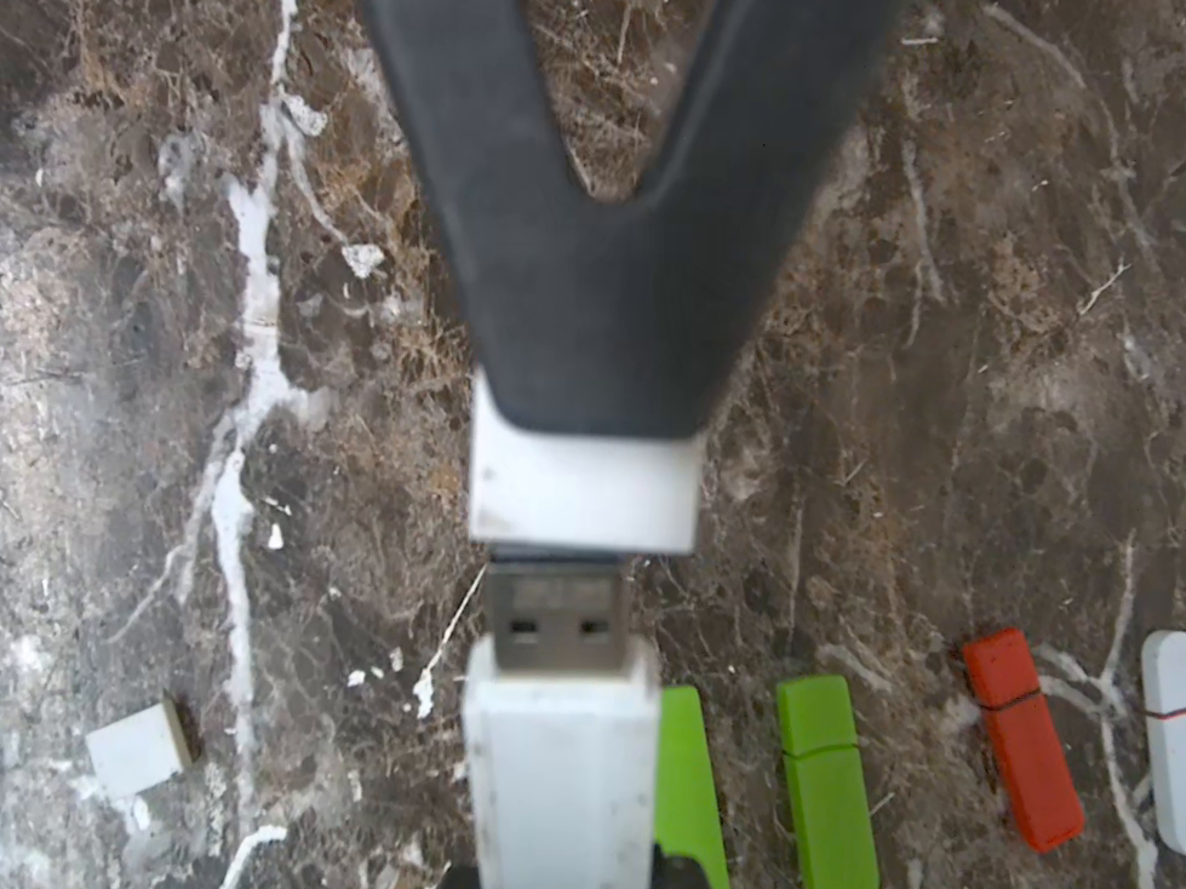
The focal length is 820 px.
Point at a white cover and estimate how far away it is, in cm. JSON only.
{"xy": [583, 503], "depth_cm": 6.0}
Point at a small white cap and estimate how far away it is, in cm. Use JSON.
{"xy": [133, 744], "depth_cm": 18.8}
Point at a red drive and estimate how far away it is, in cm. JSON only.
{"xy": [1021, 738], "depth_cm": 22.7}
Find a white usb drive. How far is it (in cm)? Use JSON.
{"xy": [555, 789], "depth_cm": 7.9}
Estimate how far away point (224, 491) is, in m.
0.20
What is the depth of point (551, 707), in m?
0.07
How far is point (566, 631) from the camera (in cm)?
7.4
